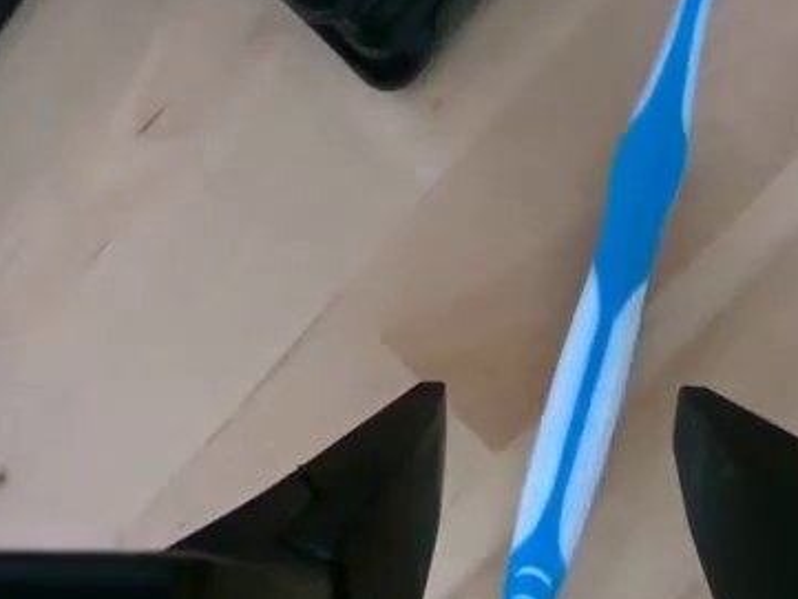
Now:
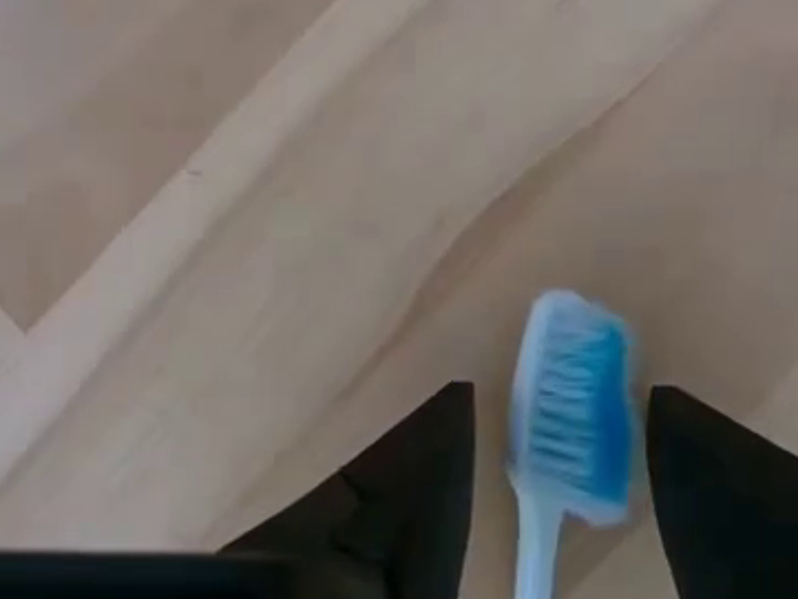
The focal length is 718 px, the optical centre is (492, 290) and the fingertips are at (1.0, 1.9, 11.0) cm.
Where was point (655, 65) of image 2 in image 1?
out of view
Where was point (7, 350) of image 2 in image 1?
[480, 468]
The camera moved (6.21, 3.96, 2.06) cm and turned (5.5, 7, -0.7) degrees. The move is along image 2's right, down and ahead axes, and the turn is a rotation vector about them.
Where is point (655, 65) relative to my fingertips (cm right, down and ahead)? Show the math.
Match in image 1: out of view, so can't triangulate
Depth by eye: about 11.4 cm
Right of the camera = (x - centre x) * depth / focal length = (655 - 492) * 11.4 / 718 = 2.6 cm
Down from the camera = (y - centre y) * depth / focal length = (65 - 290) * 11.4 / 718 = -3.6 cm
Offset = (right, down, depth) - fingertips = (2.6, -3.6, 11.4) - (1.0, 1.9, 11.0) = (1.6, -5.5, 0.4) cm
Between the fingers? no
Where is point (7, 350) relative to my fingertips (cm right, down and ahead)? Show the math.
Match in image 1: (480, 468)
Lens distortion: small
Corrected for the turn = (480, 468) rotated by (-5.5, -7, 0.7) degrees = (387, 545)
Parallax in x = 387 - 7 = 380 px
Pixels from centre = 387 - 492 = -105 px
Depth = (focal length * move right - pixels from centre * move ahead) / parallax = (718 * 6.21 - (-105) * 2.06) / 380 = (4458.78 - (-216.3)) / 380 = 4675.08 / 380 = 12.3 cm
Right of the camera = (x - centre x) * depth / focal length = (7 - 492) * 12.3 / 718 = -8.3 cm
Down from the camera = (y - centre y) * depth / focal length = (350 - 290) * 12.3 / 718 = 1.0 cm
Offset = (right, down, depth) - fingertips = (-8.3, 1.0, 12.3) - (1.0, 1.9, 11.0) = (-9.3, -0.9, 1.3) cm
Between the fingers? no
